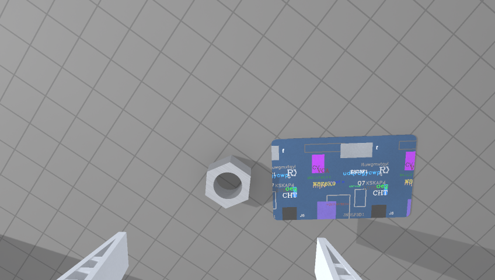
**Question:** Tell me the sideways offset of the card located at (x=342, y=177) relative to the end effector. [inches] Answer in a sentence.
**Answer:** Laterally, the card located at (x=342, y=177) lies away from the gripper tips by 2.7 in right.

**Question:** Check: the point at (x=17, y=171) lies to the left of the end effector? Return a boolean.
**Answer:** True

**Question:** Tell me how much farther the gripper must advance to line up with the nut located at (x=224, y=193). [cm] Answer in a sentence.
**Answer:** Along the gripper's pointing direction, the nut located at (x=224, y=193) lies ahead of the fingertips by 7.4 cm.

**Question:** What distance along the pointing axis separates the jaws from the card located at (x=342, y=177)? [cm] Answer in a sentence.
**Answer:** Only counting the approach direction, the card located at (x=342, y=177) is forward of the fingertip plane by 7.9 cm.

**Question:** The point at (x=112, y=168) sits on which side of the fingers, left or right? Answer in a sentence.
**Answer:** The lateral correction needed for the point at (x=112, y=168) is to the left.

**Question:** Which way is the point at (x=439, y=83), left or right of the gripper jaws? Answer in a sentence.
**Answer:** Aligning the TCP with the point at (x=439, y=83) requires a shift to the right.

